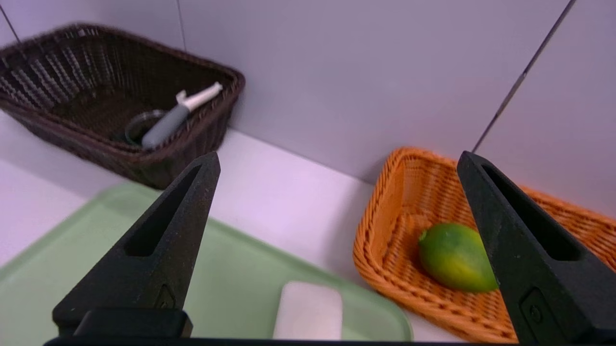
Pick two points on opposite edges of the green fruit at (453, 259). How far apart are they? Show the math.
Physical size ≈ 7.1 cm
Endpoints: (440, 223), (466, 292)
Size in the image = √((466 - 440)² + (292 - 223)²) = 74 px
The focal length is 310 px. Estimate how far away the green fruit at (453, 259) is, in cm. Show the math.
Depth = focal length · physical size / size in the image = 310 · 7.1 / 74 = 29.7 cm
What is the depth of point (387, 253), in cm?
36.1
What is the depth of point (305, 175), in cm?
45.3
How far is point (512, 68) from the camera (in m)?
0.292
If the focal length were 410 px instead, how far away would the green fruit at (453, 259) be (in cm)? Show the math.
Depth = focal length · physical size / size in the image = 410 · 7.1 / 74 = 39.3 cm
